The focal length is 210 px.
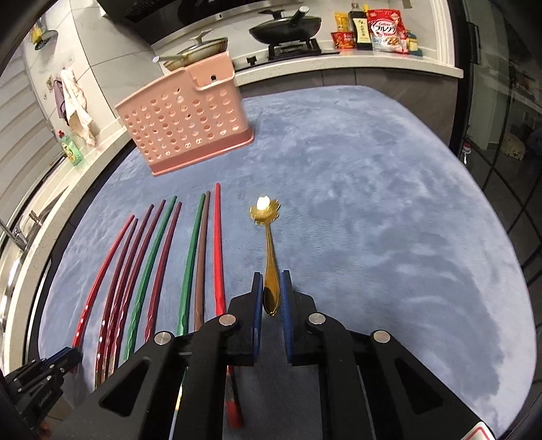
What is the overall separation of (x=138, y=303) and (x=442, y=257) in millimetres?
265

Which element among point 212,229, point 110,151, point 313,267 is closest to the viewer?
point 313,267

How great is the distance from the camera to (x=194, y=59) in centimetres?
62.2

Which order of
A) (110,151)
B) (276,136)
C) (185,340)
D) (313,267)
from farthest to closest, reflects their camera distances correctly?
(110,151) → (276,136) → (313,267) → (185,340)

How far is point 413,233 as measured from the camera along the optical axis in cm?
14.4

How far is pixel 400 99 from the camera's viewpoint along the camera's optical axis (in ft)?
1.901

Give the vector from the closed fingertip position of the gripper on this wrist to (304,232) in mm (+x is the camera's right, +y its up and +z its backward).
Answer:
(25, 33, -43)

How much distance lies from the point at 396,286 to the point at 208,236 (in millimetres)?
167

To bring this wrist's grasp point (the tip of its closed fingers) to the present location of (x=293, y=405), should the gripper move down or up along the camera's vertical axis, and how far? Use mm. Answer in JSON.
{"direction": "down", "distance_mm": 71}

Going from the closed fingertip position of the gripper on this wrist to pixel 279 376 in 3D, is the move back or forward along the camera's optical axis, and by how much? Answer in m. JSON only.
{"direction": "back", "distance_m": 0.023}

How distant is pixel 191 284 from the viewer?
0.164 m

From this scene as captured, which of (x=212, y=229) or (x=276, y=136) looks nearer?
(x=212, y=229)

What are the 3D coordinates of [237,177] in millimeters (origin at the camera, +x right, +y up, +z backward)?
(-41, 60, -243)

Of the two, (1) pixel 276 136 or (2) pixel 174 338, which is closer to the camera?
(2) pixel 174 338

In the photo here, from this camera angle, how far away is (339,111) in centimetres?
31.0

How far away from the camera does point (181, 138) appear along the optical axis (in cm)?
26.9

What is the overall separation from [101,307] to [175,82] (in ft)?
0.953

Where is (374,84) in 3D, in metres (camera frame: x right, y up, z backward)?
(0.364, 0.512, -0.557)

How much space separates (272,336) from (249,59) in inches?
34.03

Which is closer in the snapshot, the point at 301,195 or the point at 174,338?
the point at 174,338

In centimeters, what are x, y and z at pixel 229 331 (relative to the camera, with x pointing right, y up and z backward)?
(-1.6, -3.8, -6.9)

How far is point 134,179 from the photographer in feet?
1.110

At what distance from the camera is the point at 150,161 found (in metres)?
0.294

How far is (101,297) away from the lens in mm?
175

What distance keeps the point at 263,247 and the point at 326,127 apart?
214 millimetres

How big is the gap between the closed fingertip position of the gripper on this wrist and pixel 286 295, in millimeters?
36

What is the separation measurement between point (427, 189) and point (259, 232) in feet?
0.567
